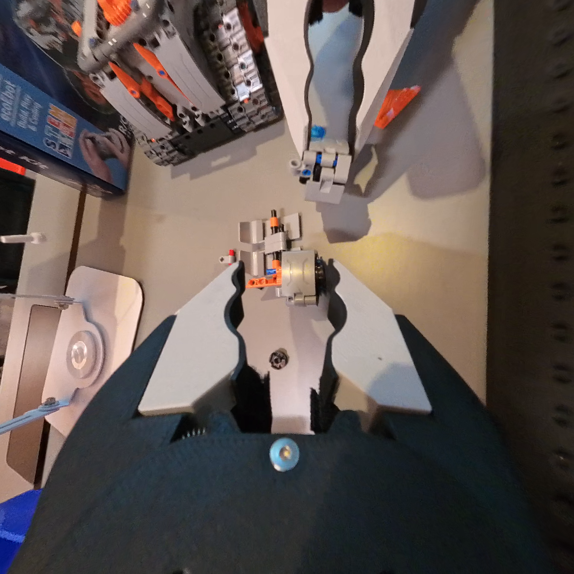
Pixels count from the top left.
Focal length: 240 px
What's the depth to the spot at pixel [304, 171]? (in cm) Digits only. 15.1
Estimate depth: the spot at pixel [123, 244]. (in cm) Digits only. 32.2
How much extra distance from the camera does the spot at pixel [480, 395] have compared with the spot at pixel [300, 28]? (in cm) Digits only. 3.6
In terms of depth, which comes first from the camera: the spot at pixel [250, 248] or the spot at pixel [275, 17]? spot at pixel [275, 17]
Please tell me the depth of the spot at pixel [226, 104] as seen from the camera. (in cm) Digits only. 22.0
need distance the spot at pixel [275, 17] to the spot at pixel [250, 248]
(in cm) Digits only. 15.7
